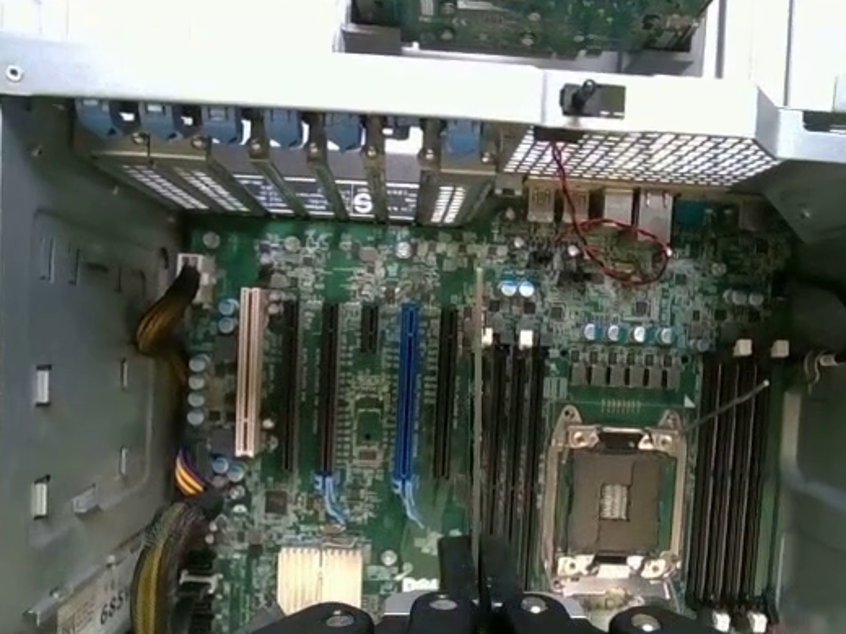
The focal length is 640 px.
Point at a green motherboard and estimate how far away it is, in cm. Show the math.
Pixel: (384, 316)
Endpoints: (184, 430), (699, 409)
Size in the image = sqrt((699 - 184)^2 + (430 - 409)^2) = 515 px
Actual size ≈ 27.8 cm
Distance from the camera = focal length * actual size / size in the image = 640 * 27.8 / 515 = 34.5 cm
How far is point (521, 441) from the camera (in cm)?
34.4
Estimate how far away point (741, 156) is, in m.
0.22
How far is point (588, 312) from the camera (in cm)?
34.3
